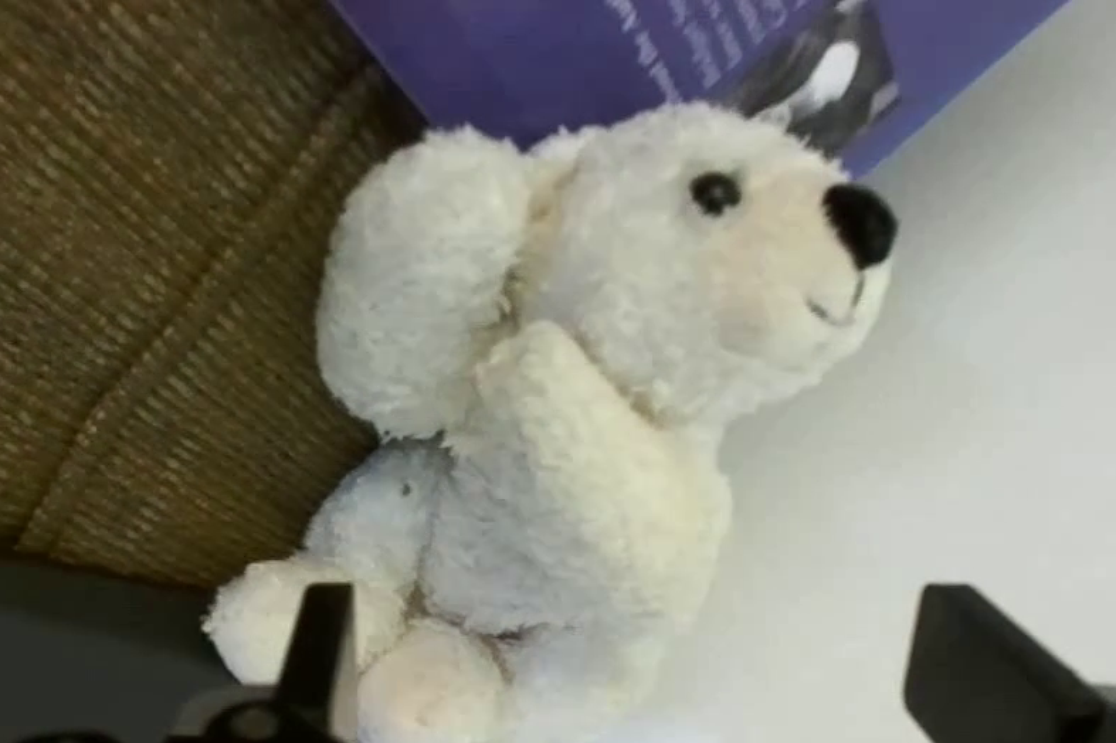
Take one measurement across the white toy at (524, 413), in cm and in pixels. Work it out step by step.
Actual span ≈ 9.7 cm
Edge pixels: (323, 291), (724, 535)
Apparent span = √((724 − 323)² + (535 − 291)²) = 469 px
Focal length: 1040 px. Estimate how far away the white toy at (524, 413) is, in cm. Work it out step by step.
Distance from the camera = focal length × actual span ÷ apparent span = 1040 × 9.7 ÷ 469 = 21.5 cm
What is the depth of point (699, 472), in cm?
21.1
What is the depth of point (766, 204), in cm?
18.2
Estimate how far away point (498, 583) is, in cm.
22.7
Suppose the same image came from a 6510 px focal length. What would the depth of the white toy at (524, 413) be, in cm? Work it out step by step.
Distance from the camera = focal length × actual span ÷ apparent span = 6510 × 9.7 ÷ 469 = 134.6 cm
